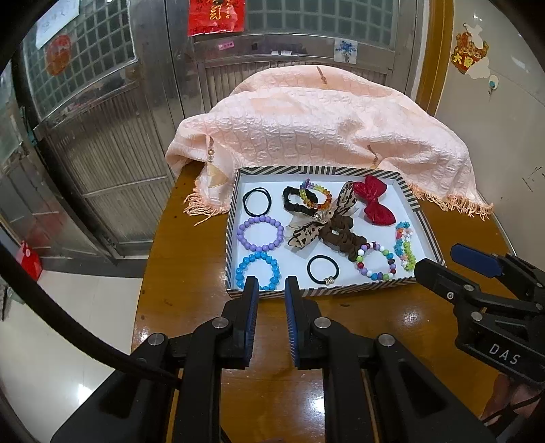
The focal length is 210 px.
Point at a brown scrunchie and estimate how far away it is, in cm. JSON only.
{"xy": [347, 240], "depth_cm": 28.2}
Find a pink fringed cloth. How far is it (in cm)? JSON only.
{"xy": [299, 116], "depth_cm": 35.2}
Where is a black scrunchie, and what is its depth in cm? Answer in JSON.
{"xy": [290, 207], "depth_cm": 33.8}
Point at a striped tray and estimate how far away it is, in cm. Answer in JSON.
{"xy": [398, 197], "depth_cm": 37.2}
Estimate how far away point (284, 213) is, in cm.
34.4
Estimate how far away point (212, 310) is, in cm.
25.3
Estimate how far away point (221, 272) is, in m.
0.287
